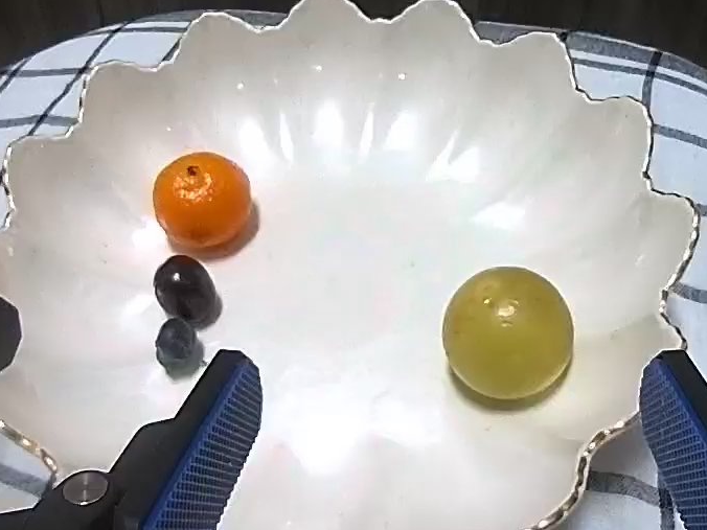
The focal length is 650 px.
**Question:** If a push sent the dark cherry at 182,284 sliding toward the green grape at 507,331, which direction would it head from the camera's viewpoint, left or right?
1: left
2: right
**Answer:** 2

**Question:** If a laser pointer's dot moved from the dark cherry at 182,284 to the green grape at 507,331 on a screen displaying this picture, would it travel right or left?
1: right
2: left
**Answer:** 1

